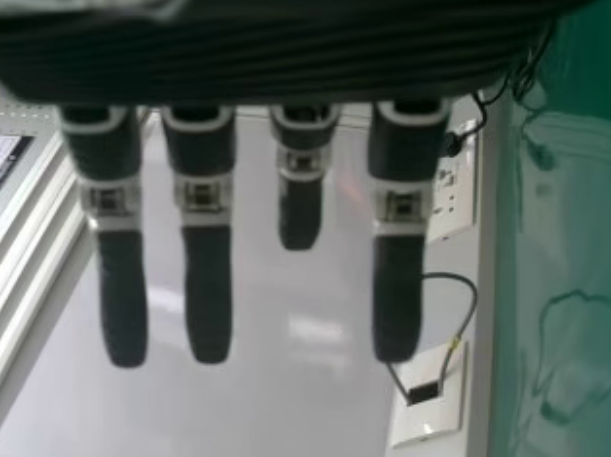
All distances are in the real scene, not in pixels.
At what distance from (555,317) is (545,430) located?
95 millimetres

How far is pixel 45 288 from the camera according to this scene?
45.50 inches

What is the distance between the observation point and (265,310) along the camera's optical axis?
3.718ft

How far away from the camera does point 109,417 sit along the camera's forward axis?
3.244 ft

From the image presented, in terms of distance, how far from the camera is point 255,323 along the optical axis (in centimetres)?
111.2

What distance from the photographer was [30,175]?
1.370m

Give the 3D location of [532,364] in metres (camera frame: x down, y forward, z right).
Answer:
(0.127, 0.649, 0.216)

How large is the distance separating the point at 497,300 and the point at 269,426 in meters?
0.359

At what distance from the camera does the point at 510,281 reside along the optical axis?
2.758ft

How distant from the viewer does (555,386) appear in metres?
0.539

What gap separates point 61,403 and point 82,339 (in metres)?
0.125

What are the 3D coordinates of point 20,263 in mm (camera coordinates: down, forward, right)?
(61, 1192, -502)

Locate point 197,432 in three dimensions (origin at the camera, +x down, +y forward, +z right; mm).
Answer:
(289, 973, -149)

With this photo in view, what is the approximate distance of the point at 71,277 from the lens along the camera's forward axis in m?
1.186

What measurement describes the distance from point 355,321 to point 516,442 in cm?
47.6

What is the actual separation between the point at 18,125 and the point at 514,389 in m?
1.222

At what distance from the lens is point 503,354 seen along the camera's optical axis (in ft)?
2.752

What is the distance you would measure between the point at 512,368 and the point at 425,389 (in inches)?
7.48
